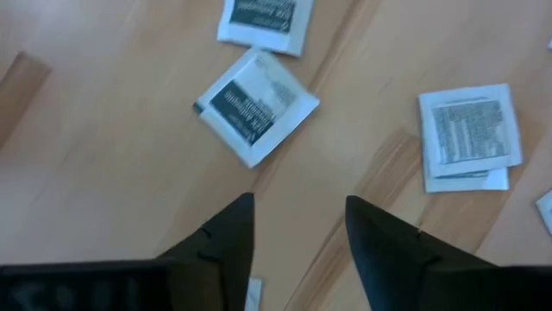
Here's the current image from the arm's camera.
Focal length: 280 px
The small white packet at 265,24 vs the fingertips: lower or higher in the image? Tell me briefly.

In the image, the small white packet at 265,24 appears higher than the fingertips.

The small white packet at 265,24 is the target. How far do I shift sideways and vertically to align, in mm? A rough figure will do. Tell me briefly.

Slide 18mm to the left and 74mm up.

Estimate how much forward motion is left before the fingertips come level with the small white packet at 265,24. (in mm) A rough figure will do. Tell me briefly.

The small white packet at 265,24 is 90mm ahead.

